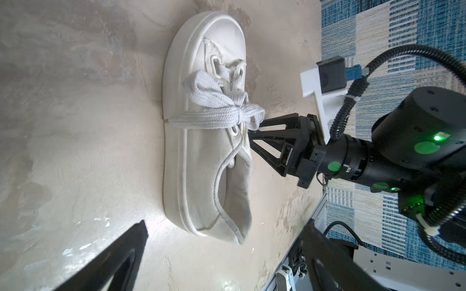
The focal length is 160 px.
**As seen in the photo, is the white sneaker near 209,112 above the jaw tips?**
yes

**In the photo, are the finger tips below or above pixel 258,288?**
above

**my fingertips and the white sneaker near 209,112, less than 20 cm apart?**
yes

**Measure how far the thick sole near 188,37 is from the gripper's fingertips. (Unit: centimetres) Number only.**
17.2

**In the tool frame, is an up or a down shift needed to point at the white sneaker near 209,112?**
up

